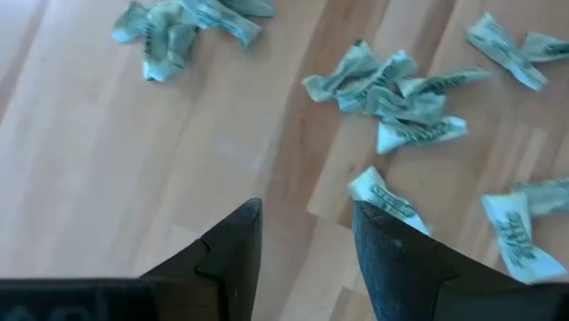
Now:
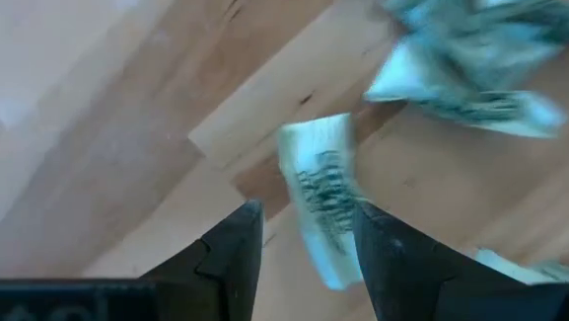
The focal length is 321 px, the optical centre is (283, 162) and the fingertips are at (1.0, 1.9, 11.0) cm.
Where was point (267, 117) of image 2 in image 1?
[338, 184]
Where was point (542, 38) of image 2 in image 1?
[439, 92]
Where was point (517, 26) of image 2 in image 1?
[424, 94]
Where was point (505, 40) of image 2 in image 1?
[422, 101]
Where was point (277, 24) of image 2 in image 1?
[321, 143]
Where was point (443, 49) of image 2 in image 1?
[400, 116]
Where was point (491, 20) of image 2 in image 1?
[412, 97]
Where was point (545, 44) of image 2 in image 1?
[442, 94]
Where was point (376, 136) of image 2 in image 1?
[392, 169]
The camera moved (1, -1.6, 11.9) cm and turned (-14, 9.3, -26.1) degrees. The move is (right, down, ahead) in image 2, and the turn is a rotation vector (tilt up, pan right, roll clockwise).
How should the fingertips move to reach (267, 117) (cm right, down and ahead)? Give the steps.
Same point in image 1: (338, 184)
Lens distortion: small, but the shift is too small to rely on once the turn is undone
Estimated depth: about 11.6 cm
Right of the camera = (x - centre x) * depth / focal length = (267 - 283) * 11.6 / 321 = -0.6 cm
Down from the camera = (y - centre y) * depth / focal length = (117 - 162) * 11.6 / 321 = -1.6 cm
From the fingertips = (right, down, depth) - fingertips = (-0.6, -1.6, 11.6) - (1.0, 1.9, 11.0) = (-1.6, -3.5, 0.6) cm
If I closed now, would that point be between the fingertips? no
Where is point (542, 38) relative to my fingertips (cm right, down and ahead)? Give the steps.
Same point in image 1: (439, 92)
Lens distortion: small
Corrected for the turn = (439, 92) rotated by (14, -9.3, 26.1) degrees = (418, 81)
Shift in x = 418 - 542 = -124 px
Pixels from centre = 418 - 283 = 135 px
Depth = (focal length * move right - pixels from centre * move ahead) / shift = (321 * 1 - 135 * 11.9) / (-124) = (321 - 1606.5) / (-124) = -1285.5 / (-124) = 10.4 cm
Right of the camera = (x - centre x) * depth / focal length = (542 - 283) * 10.4 / 321 = 8.4 cm
Down from the camera = (y - centre y) * depth / focal length = (38 - 162) * 10.4 / 321 = -4.0 cm
From the fingertips = (right, down, depth) - fingertips = (8.4, -4.0, 10.4) - (1.0, 1.9, 11.0) = (7.4, -5.9, -0.6) cm
If I closed now, would that point be between the fingertips? no
